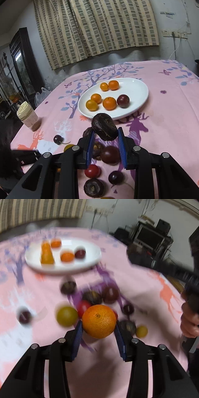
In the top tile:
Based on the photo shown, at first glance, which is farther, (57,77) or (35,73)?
(35,73)

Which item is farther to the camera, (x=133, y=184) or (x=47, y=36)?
(x=47, y=36)

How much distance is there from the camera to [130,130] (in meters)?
0.22

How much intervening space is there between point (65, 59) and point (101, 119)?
1265 millimetres

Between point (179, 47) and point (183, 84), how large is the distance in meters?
0.88

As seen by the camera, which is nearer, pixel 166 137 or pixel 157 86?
pixel 166 137

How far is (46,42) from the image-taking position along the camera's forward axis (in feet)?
3.47

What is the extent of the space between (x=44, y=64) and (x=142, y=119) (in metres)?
1.65

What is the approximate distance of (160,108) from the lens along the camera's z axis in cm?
24.1

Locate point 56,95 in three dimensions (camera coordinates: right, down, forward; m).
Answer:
(-0.271, -0.027, 0.572)

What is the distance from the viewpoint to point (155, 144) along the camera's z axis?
0.17 metres

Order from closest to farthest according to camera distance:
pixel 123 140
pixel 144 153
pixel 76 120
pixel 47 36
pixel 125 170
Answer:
pixel 144 153
pixel 123 140
pixel 125 170
pixel 76 120
pixel 47 36

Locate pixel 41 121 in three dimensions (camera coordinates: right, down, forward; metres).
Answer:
(-0.274, 0.098, 0.392)

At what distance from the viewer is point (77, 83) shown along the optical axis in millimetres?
615

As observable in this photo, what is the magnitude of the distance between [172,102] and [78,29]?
3.438ft

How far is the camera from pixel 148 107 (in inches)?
10.45

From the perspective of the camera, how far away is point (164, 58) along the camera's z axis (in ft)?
2.82

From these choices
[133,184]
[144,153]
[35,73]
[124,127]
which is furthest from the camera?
[35,73]

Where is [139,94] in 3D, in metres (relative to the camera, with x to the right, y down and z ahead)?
(0.141, -0.020, 0.321)

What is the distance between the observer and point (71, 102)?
447 millimetres

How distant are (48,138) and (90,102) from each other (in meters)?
0.20

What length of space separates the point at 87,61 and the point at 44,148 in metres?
1.11

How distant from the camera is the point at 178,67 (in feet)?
1.33
